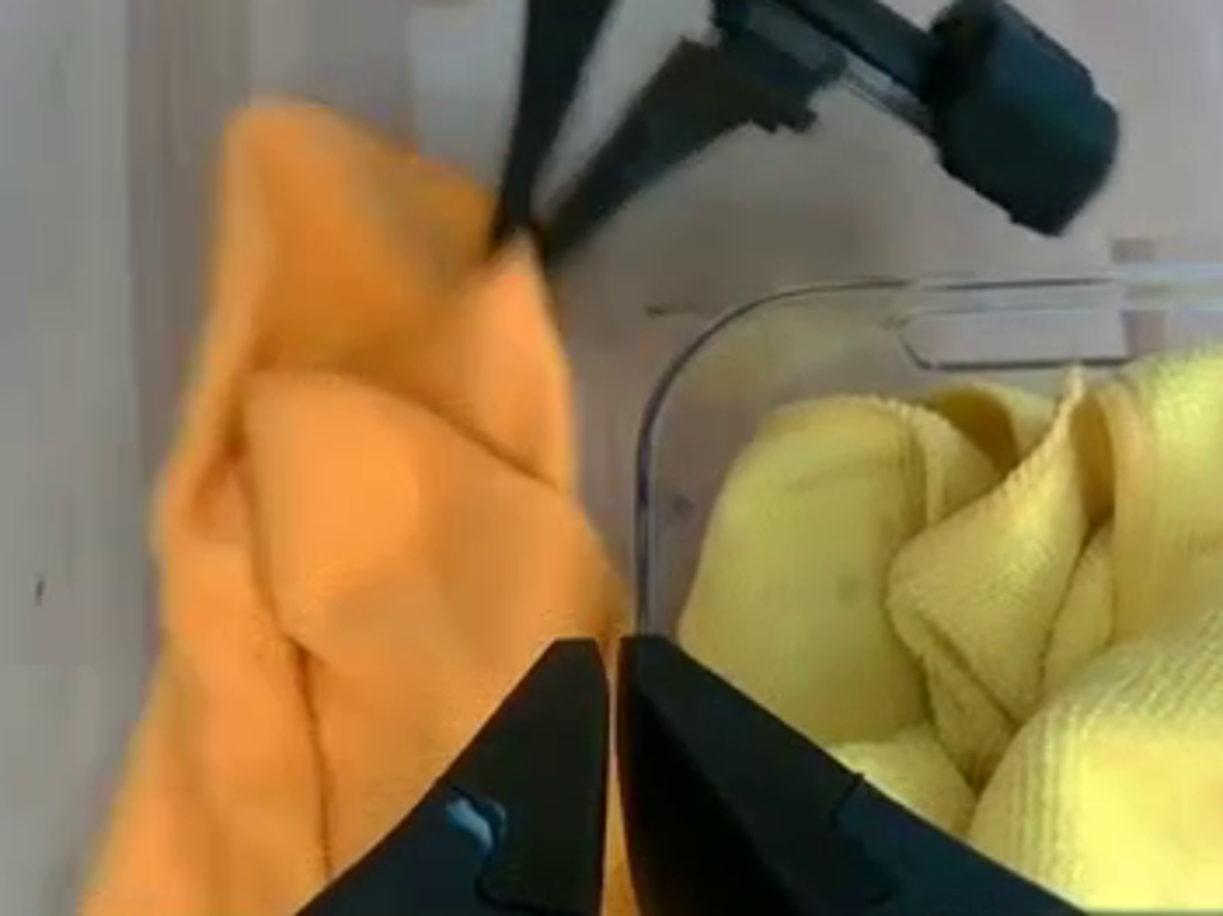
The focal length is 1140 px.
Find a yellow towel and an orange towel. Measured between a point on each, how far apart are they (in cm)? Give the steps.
Yellow towel: pixel (1207, 632), depth ~ 16.9 cm
Orange towel: pixel (378, 545), depth ~ 25.2 cm
Gap in the image plane ~ 13.5 cm
Depth gap = 25.2 - 16.9 = 8.3 cm
Total distance = sqrt(gap in the image plane**2 + depth gap**2) = sqrt(13.5**2 + 8.3**2) = 15.8 cm
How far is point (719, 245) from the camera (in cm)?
29.2
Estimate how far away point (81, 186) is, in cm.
29.7
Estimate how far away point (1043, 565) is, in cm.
18.6
